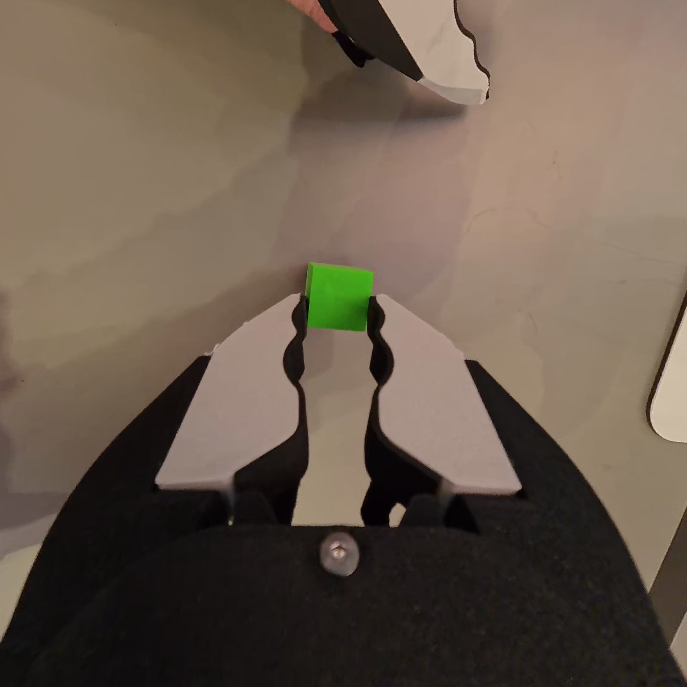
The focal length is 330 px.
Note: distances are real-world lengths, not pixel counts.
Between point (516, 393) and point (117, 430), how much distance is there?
0.894 feet

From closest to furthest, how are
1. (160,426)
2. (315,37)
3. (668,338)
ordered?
(160,426) < (315,37) < (668,338)

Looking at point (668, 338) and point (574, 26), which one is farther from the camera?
point (668, 338)

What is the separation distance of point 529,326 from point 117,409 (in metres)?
0.279

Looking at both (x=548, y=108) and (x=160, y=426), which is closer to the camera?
(x=160, y=426)

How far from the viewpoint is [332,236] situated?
0.655 ft

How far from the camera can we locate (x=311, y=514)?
9.75 inches

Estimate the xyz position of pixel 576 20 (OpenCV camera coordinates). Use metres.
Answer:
(0.135, -0.188, 0.185)

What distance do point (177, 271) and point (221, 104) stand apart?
0.096m

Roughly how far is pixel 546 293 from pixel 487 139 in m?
0.108

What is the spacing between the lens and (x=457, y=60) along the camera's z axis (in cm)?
14.6

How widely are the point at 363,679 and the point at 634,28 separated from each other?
0.319 meters

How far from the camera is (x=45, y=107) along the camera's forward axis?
0.537ft

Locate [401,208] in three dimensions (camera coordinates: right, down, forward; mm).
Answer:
(35, -84, 200)

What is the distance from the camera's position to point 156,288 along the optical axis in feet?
0.638

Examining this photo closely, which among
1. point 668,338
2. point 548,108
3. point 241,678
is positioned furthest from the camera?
point 668,338

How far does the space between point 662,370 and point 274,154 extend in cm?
31.2

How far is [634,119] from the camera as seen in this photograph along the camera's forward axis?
0.667 feet

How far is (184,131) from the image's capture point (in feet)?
0.575

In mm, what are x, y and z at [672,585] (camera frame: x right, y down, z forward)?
(287, 211, 310)

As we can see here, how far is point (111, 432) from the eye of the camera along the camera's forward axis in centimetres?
21.3

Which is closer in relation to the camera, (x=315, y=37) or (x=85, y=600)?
(x=85, y=600)

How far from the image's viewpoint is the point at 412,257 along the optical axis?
209 mm
